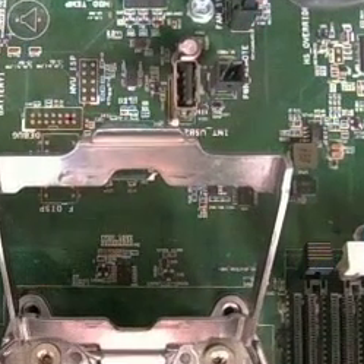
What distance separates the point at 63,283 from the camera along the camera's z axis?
15.9 centimetres

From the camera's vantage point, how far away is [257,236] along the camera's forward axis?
16.8 centimetres

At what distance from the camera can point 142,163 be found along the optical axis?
16.5 cm

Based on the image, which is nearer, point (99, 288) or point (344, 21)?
point (99, 288)

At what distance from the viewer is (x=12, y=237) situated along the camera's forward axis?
0.525 ft

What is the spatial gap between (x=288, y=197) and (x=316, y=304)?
3.1 cm

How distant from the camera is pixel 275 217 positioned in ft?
0.548

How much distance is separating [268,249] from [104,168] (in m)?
0.051

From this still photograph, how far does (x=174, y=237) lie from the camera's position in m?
0.165

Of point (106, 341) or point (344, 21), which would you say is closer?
point (106, 341)

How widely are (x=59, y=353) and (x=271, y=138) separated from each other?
0.278ft

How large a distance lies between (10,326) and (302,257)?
0.080 metres

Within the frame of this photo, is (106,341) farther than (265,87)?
No

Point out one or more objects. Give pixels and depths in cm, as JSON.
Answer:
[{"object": "cpu cover", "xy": [144, 155], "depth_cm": 16.5}]

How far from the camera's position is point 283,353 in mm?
162

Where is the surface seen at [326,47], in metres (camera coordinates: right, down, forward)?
(0.041, -0.039, 0.179)

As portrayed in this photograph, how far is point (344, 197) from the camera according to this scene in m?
0.172

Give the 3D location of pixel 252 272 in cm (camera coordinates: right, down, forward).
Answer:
(1.9, 2.6, 16.6)
